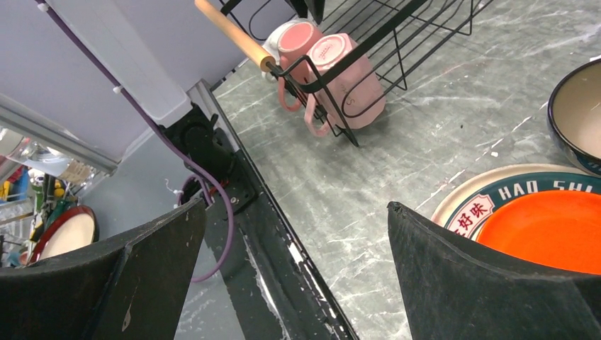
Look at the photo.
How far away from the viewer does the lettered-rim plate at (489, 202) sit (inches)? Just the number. 12.3
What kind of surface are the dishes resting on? They are on a grey, marble-patterned tabletop.
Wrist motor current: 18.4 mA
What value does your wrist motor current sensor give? 18.4 mA
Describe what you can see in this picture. Between two dark gripper fingers there is a tabletop with pink mugs by a black wire rack, an orange plate on a plate with a green lettered rim, part of a bowl, and a purple cable hanging beside the table's edge.
